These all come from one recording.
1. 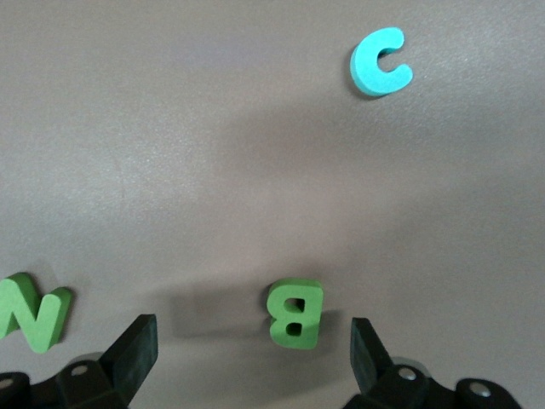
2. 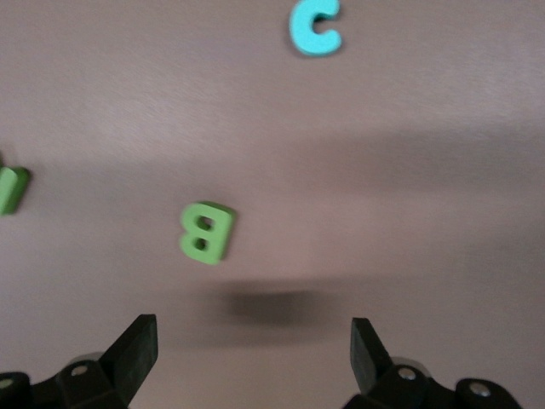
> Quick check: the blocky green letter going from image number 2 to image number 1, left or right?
right
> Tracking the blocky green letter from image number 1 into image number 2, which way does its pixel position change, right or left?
left
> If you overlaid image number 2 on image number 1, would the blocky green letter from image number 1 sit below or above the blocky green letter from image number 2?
below
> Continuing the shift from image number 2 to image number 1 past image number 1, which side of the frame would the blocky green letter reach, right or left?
right
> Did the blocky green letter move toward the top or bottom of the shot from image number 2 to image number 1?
bottom
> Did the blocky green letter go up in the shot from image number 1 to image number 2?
yes
